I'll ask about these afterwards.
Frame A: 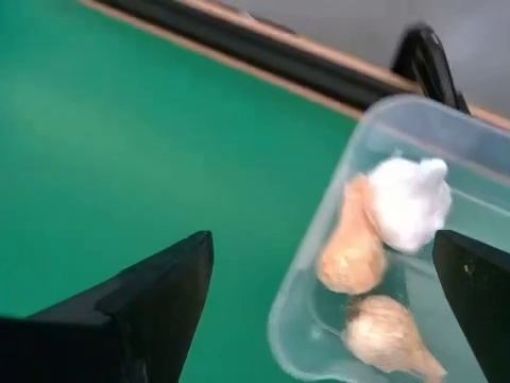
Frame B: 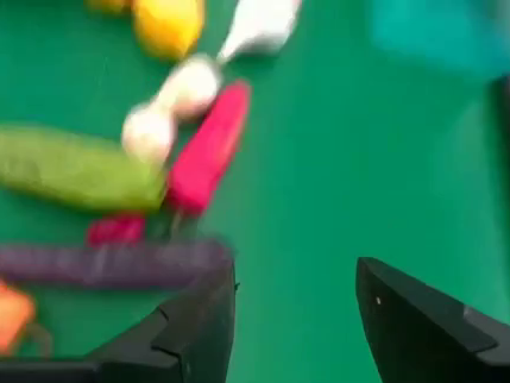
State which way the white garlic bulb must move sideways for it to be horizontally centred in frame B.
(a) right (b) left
(a)
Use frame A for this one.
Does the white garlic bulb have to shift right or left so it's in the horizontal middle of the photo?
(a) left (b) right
(a)
